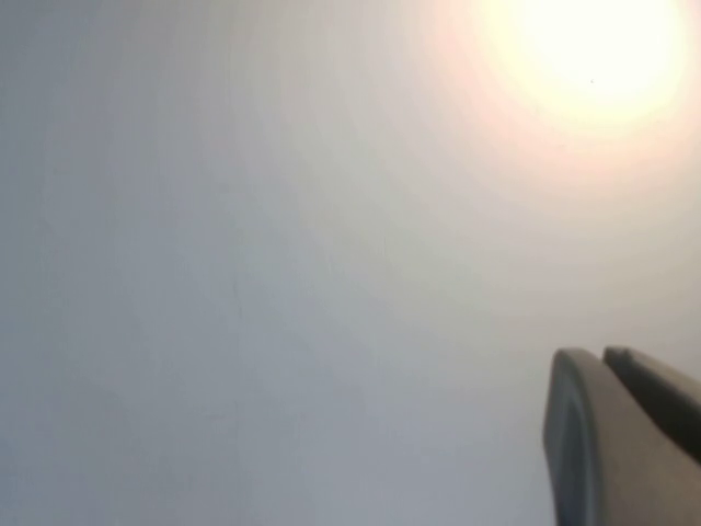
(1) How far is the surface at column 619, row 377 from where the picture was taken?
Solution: Looks like 10.2cm.
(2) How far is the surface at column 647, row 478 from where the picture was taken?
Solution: Looks like 7.6cm.
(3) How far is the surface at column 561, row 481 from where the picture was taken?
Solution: Looks like 11.0cm.
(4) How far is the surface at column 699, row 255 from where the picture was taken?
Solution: Looks like 48.0cm.
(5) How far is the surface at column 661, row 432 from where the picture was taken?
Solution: Looks like 8.8cm.
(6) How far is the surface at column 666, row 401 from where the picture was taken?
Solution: Looks like 9.5cm.
